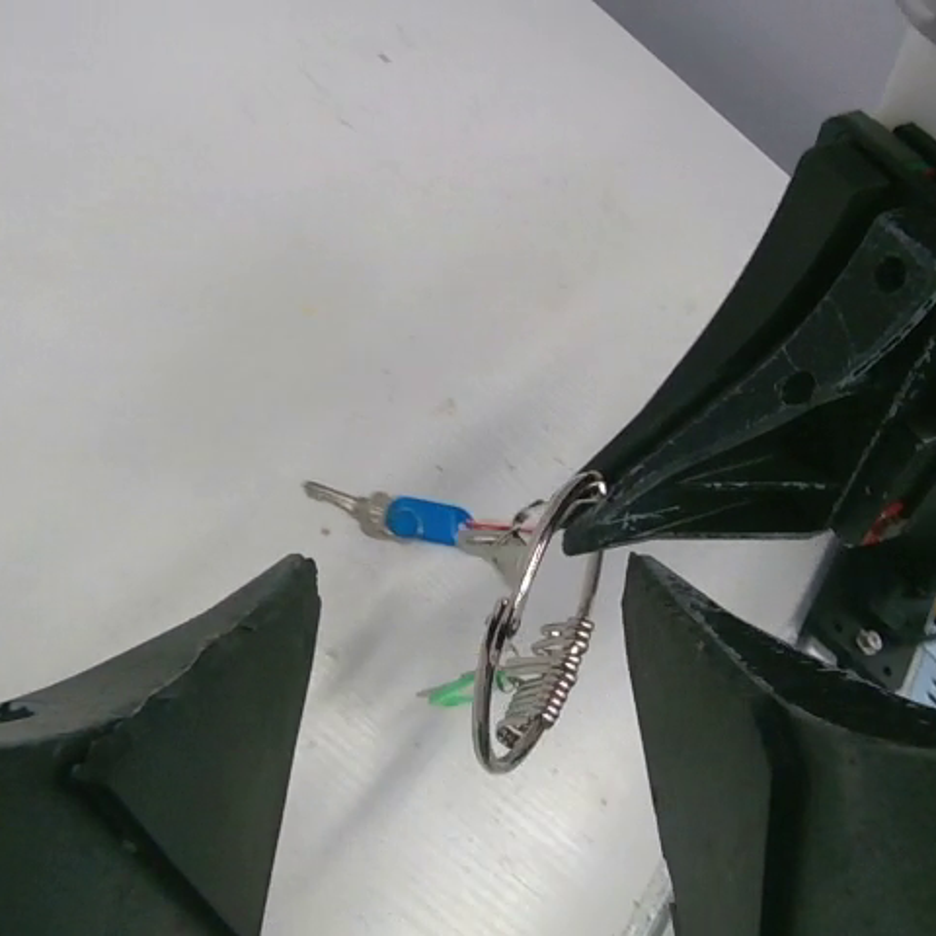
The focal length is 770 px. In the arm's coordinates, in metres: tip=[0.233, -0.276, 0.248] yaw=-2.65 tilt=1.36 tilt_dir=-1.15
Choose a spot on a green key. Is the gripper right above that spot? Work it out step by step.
Green key: pixel (451, 687)
Where the gripper would land: (307, 732)
Error right in the picture ~ 0.066 m
Error up in the picture ~ 0.025 m
Picture right, in the arm's axes = (cos(yaw), sin(yaw)) = (cos(-2.65), sin(-2.65)) = (-0.882, -0.472)
Picture up, in the arm's axes = (-sin(yaw), cos(yaw)) = (0.472, -0.882)
Move = error right * picture right + error up * picture up = 0.066 * (-0.882, -0.472) + 0.025 * (0.472, -0.882) = (-0.046, -0.053) m
New position = tip + move = (0.233, -0.276) + (-0.046, -0.053) = (0.187, -0.329) m
Length of the move = sqrt((-0.046)**2 + (-0.053)**2) = 0.070 m
Lined up (within 0.02 m)? 0.070 >= 0.02, so no
